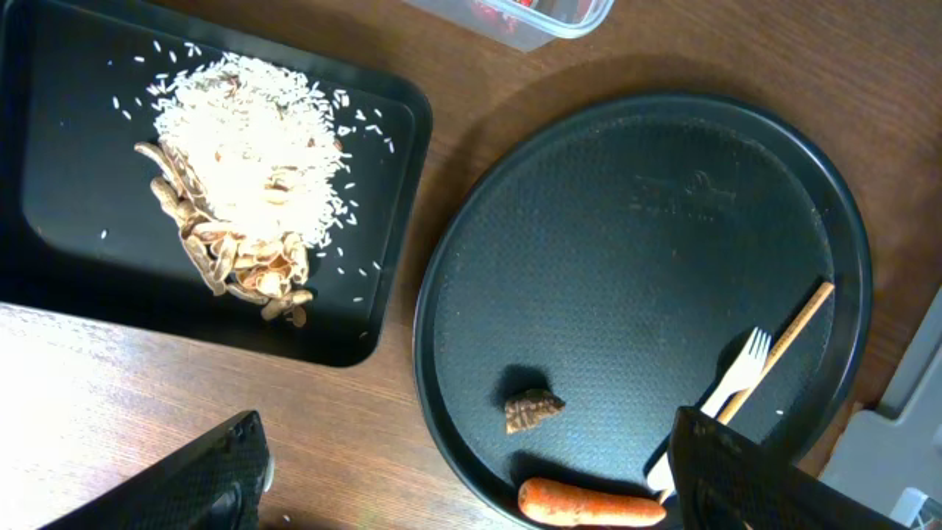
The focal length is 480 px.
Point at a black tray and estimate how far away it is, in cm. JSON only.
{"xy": [649, 236], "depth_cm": 36.2}
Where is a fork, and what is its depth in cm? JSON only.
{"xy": [744, 374], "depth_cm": 39.4}
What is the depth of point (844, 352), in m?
0.396
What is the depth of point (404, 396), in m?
0.367
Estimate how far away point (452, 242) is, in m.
0.334
